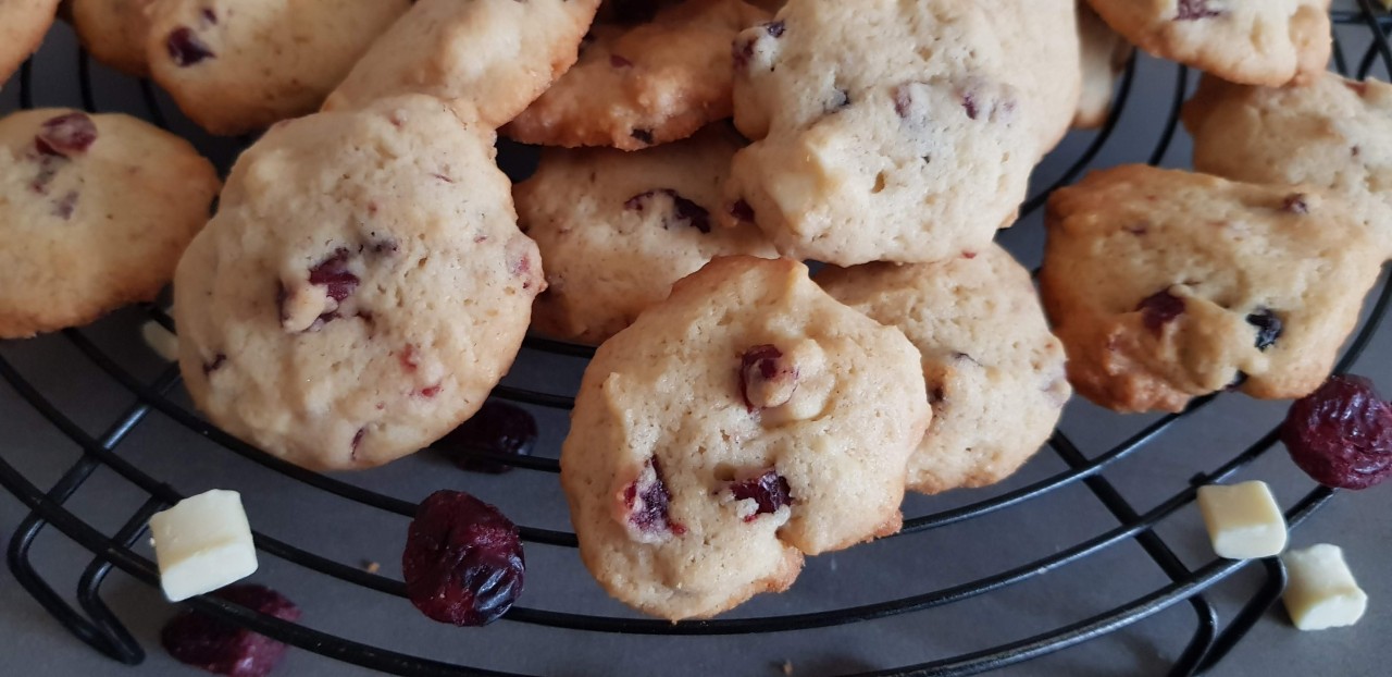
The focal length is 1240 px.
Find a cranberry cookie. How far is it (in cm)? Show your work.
Pixel: (356, 286)
Edges: (238, 433), (481, 124)
Size in pixels = √((481 - 238)² + (433 - 124)²) = 393 px
Real size ≈ 6.2 cm
Depth = focal length · real size / size in pixels = 1240 · 6.2 / 393 = 19.6 cm
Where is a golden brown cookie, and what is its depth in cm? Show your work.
Pixel: (1198, 284)
Edges: (1043, 284), (1375, 282)
Size in pixels = √((1375 - 1043)² + (284 - 282)²) = 332 px
Real size ≈ 5.8 cm
Depth = focal length · real size / size in pixels = 1240 · 5.8 / 332 = 21.7 cm
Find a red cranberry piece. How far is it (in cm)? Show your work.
Pixel: (462, 561)
Edges: (440, 491), (483, 625)
Size in pixels = √((483 - 440)² + (625 - 491)²) = 141 px
Real size ≈ 2.2 cm
Depth = focal length · real size / size in pixels = 1240 · 2.2 / 141 = 19.3 cm
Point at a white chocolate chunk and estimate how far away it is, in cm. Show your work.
Pixel: (202, 543)
Edges: (164, 595), (241, 494)
Size in pixels = √((241 - 164)² + (595 - 494)²) = 127 px
Real size ≈ 2.0 cm
Depth = focal length · real size / size in pixels = 1240 · 2.0 / 127 = 19.5 cm
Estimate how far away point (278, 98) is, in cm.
22.7
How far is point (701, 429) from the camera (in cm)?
18.6
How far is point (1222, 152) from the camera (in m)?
0.240
